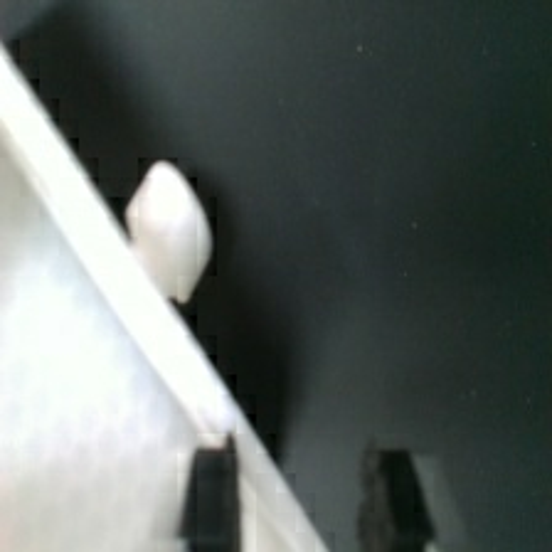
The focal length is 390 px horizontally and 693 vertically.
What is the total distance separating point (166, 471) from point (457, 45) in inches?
4.35

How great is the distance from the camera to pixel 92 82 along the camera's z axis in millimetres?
110

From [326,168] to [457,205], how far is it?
3.9 cm

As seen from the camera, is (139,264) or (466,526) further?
(466,526)

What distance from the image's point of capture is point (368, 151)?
11.2 centimetres

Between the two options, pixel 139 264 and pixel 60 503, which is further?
pixel 60 503

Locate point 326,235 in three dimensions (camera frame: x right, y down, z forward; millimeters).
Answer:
(14, -6, 116)

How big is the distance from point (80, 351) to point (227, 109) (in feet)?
0.205

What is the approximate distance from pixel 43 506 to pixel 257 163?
0.096 meters

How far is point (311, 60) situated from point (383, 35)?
0.020 m

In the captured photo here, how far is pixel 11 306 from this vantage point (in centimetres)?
11.8

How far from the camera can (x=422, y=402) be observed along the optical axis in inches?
4.86

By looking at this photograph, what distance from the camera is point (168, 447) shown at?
12.1cm

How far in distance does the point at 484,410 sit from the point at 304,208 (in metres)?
0.068

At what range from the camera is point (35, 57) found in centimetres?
10.9

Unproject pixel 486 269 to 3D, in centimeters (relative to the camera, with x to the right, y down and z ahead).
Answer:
(6.2, 0.0, 11.7)

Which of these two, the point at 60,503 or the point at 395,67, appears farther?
the point at 60,503

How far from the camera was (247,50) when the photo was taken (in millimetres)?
108

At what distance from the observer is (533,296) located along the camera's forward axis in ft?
0.387

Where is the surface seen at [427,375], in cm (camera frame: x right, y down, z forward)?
(4.6, 1.8, 12.2)

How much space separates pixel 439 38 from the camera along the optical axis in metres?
0.107
